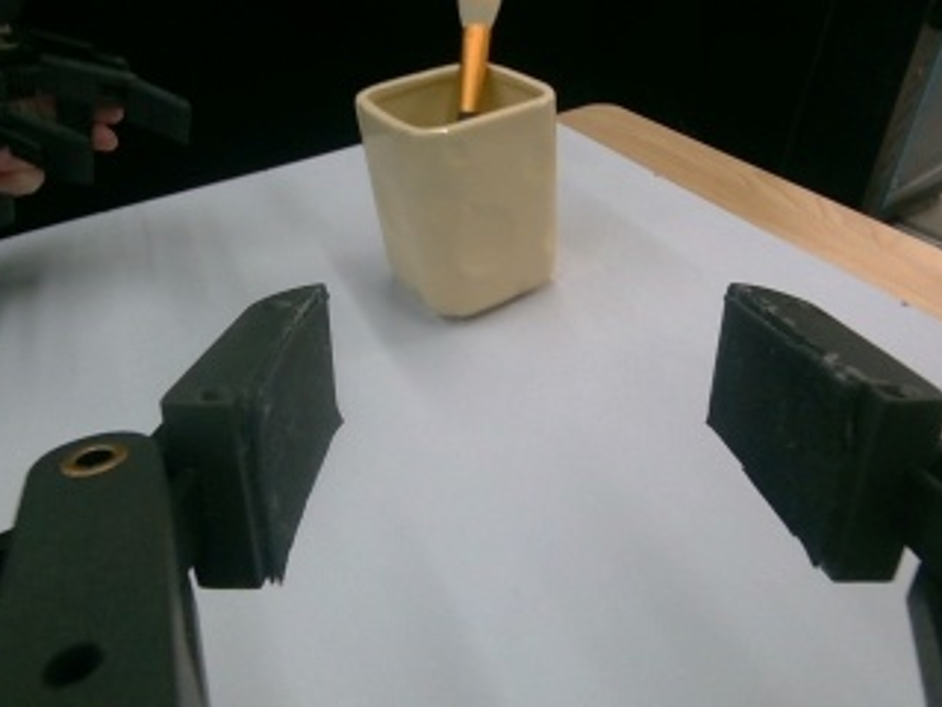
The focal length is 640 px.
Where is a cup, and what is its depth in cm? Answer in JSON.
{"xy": [463, 192], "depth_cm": 30.4}
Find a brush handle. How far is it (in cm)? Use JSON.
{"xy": [475, 60], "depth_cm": 34.3}
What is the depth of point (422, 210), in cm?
31.3
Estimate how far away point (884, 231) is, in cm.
43.9
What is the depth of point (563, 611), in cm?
22.4
